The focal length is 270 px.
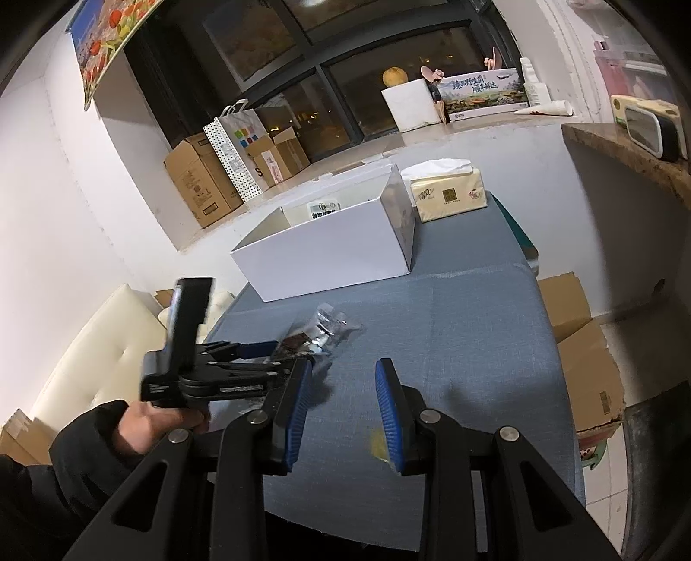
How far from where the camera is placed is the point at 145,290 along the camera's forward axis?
1.262 metres

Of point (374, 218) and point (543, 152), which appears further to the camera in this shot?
point (543, 152)

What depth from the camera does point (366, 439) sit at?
0.209m

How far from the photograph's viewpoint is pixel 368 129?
0.994 metres

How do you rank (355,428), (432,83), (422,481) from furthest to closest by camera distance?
(432,83) → (355,428) → (422,481)

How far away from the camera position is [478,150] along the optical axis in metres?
0.477

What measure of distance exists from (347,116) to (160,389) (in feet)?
3.827

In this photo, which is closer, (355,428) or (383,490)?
(383,490)

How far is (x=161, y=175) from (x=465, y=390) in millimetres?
1297

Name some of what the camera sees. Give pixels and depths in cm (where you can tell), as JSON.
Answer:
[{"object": "open white box", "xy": [328, 241], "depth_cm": 36.7}, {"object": "cream sofa", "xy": [87, 353]}, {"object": "yellow tissue pack", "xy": [448, 189], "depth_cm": 41.4}]

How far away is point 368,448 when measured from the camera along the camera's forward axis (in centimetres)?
20.1

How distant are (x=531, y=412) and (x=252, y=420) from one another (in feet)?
0.669

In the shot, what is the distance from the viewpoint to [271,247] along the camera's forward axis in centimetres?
40.1

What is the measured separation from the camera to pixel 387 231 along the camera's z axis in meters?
0.332

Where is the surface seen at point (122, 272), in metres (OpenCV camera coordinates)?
(-1.237, -0.148, 1.130)

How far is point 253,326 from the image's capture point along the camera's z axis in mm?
442

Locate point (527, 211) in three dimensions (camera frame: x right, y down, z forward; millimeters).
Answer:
(473, -221, 523)

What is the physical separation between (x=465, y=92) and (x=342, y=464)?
97.3cm
